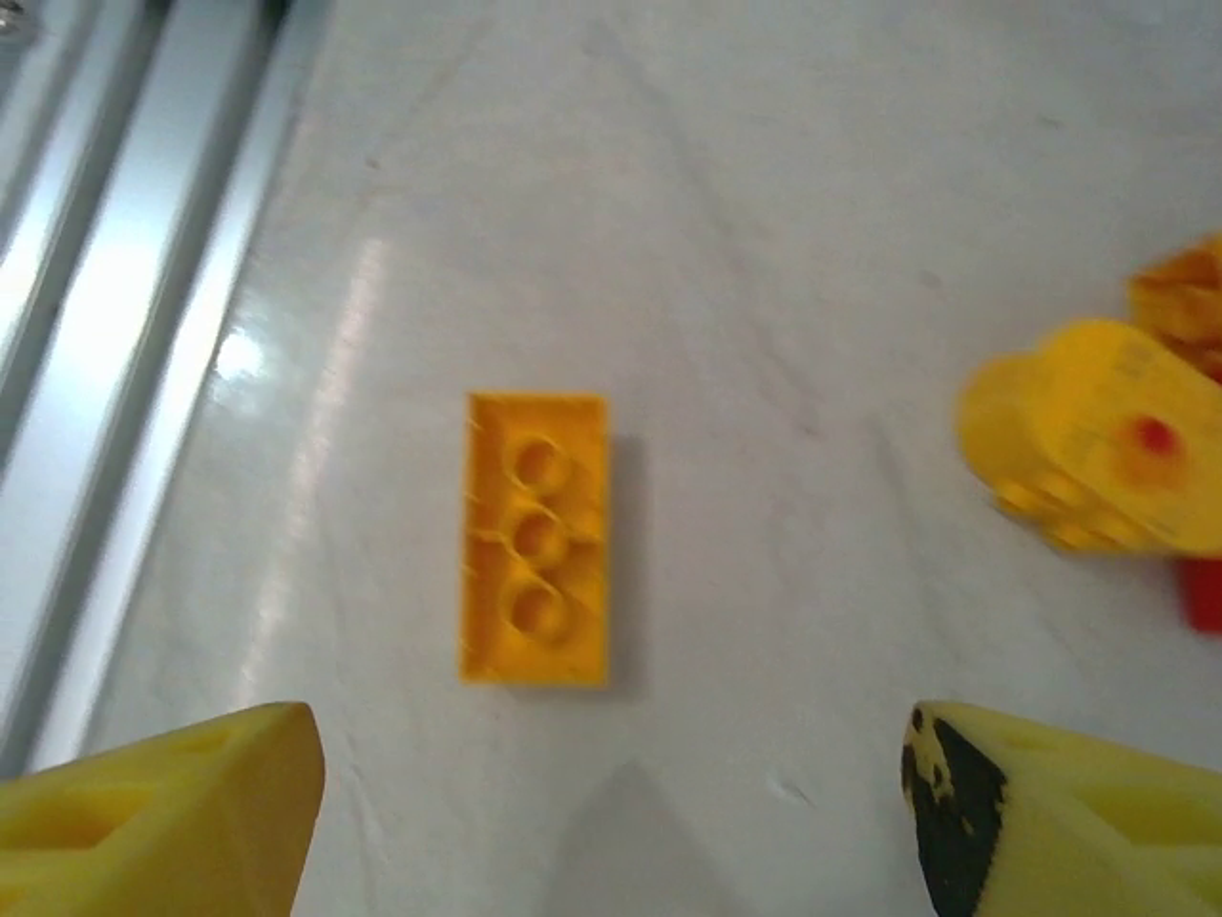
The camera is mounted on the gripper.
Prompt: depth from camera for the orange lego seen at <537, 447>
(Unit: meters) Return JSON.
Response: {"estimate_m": 0.169}

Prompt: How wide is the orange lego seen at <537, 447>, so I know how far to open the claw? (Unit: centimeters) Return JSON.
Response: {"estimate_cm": 3.1}

